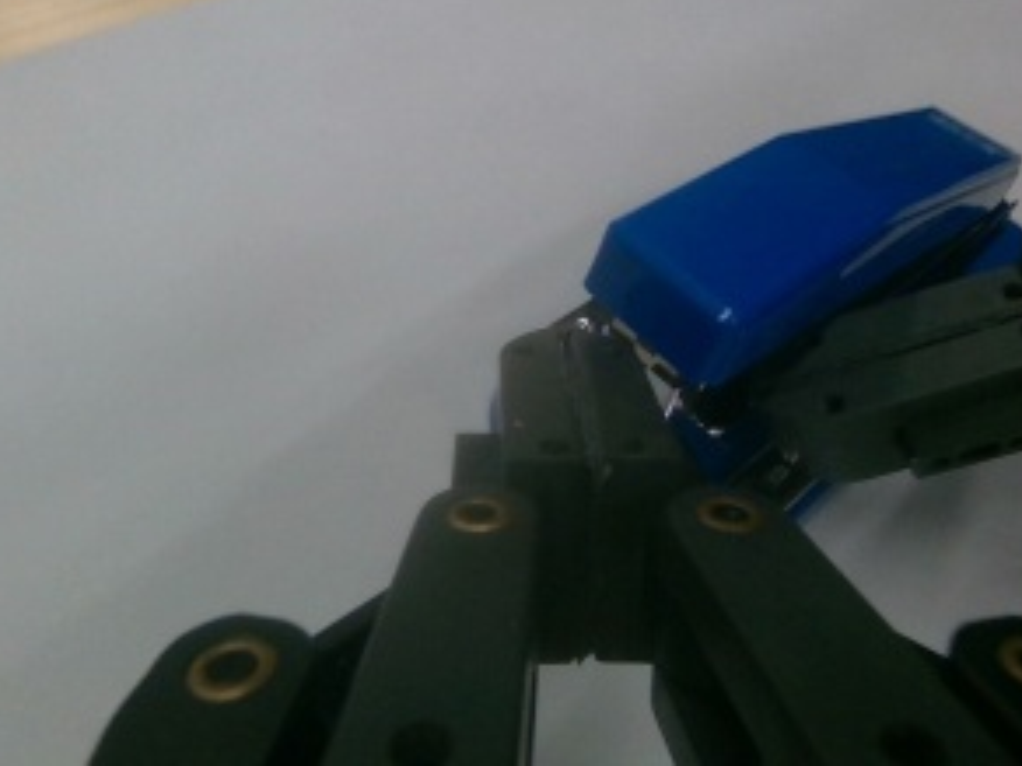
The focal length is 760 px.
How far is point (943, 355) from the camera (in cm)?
10.5
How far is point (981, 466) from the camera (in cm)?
15.1
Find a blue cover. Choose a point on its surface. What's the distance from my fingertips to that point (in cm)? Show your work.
Where the fingertips would meet: at (552, 397), depth ≈ 11.4 cm
Blue cover: at (761, 246), depth ≈ 10.4 cm
Ahead = object depth - fingertip depth = 10.4 - 11.4 = -1.0 cm
Right of the fingertips ≈ 2.8 cm
Down from the fingertips ≈ -2.1 cm
Distance = √(ahead² + right² + down²) = √((-1.0)² + 2.8² + (-2.1)²) = 3.6 cm
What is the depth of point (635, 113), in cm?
21.6
